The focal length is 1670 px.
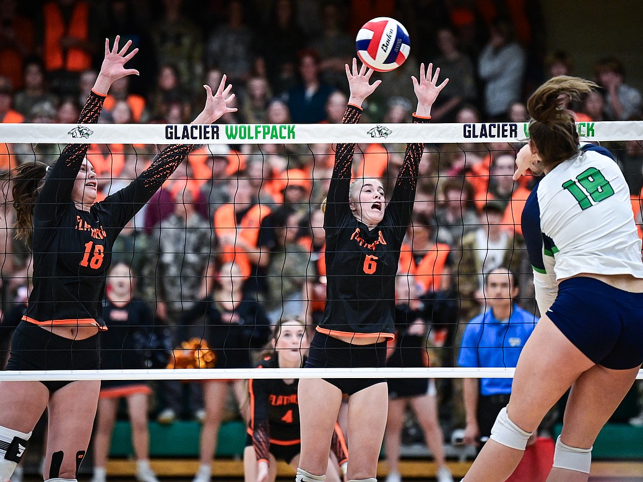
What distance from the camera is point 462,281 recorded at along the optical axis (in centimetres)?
1520

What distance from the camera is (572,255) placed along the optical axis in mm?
7025

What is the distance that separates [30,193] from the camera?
32.0ft

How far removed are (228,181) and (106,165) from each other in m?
1.38

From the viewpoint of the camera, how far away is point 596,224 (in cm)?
698

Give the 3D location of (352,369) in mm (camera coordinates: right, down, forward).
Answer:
(172, 710, 9233)

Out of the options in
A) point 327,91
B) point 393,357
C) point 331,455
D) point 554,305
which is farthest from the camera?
point 327,91

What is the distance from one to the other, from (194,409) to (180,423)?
0.66 feet

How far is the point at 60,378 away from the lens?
8975mm

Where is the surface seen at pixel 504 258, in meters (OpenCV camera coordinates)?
(1.63, 0.16, 14.88)

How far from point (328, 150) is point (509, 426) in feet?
34.0

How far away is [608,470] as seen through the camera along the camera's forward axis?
14.9 meters

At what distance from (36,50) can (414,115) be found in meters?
12.5

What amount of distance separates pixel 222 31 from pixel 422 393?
25.6ft

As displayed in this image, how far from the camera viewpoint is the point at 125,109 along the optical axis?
18537mm

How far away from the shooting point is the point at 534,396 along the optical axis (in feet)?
22.9

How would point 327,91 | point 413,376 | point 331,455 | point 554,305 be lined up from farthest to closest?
point 327,91, point 331,455, point 413,376, point 554,305

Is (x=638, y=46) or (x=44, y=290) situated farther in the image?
(x=638, y=46)

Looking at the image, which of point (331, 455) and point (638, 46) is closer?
point (331, 455)

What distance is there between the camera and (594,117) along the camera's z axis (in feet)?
58.0

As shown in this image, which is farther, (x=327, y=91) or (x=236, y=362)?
(x=327, y=91)

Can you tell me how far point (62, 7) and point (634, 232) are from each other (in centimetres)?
1476

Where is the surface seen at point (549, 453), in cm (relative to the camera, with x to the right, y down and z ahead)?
(145, 135, 1057)
